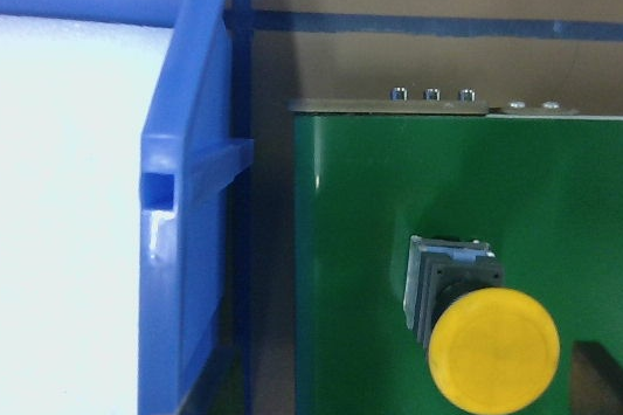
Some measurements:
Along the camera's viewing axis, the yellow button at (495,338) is 16.8 cm out.
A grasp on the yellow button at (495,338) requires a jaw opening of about 3.9 cm.
